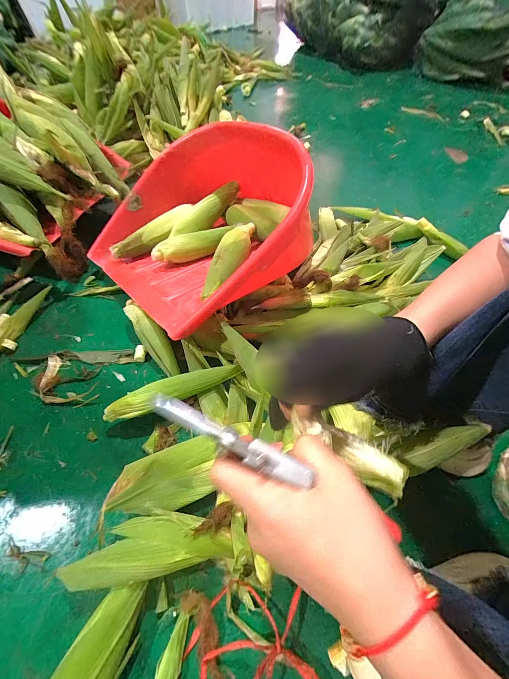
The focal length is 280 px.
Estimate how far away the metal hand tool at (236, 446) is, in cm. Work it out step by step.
Opposite edges: (154, 400), (313, 485)
Real size across the view ≈ 11.7 cm
Apparent size = √((313 - 154)² + (485 - 400)²) = 180 px
Distance = focal length × real size / apparent size = 280 × 11.7 / 180 = 18.2 cm
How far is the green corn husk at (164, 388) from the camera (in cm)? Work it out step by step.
Opposite edges: (103, 415), (238, 366)
Real size across the view ≈ 24.9 cm
Apparent size = √((238 - 103)² + (415 - 366)²) = 144 px
Distance = focal length × real size / apparent size = 280 × 24.9 / 144 = 48.4 cm
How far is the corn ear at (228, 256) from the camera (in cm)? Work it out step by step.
Opposite edges: (242, 224), (204, 300)
Real size across the view ≈ 18.4 cm
Apparent size = √((242 - 204)² + (300 - 224)²) = 85 px
Distance = focal length × real size / apparent size = 280 × 18.4 / 85 = 60.6 cm
